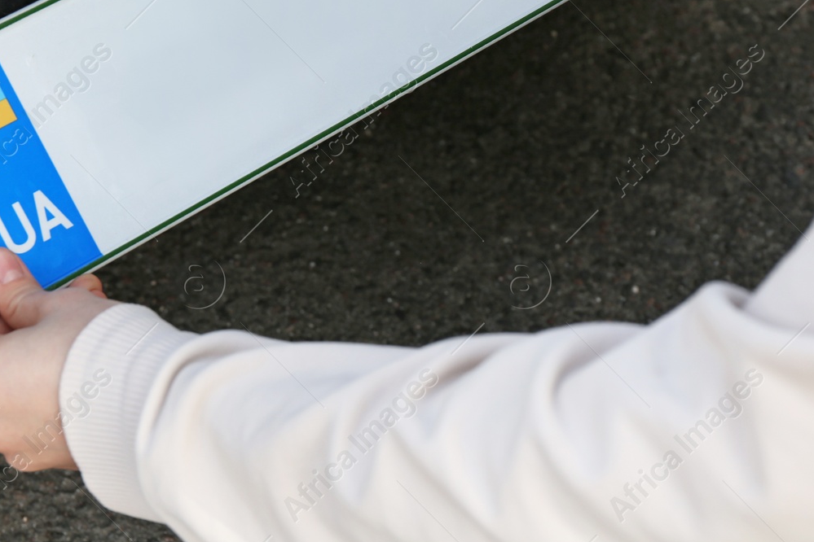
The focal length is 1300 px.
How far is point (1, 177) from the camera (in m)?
0.66
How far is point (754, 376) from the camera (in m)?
0.45
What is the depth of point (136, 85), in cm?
68.4
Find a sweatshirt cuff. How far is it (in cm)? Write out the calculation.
Pixel: (113, 400)
Endpoints: (103, 504), (124, 303)
Apparent size = sqrt((124 - 103)**2 + (504 - 303)**2) = 202 px
Real size ~ 9.0 cm
Depth = focal length * real size / apparent size = 1300 * 9.0 / 202 = 57.9 cm
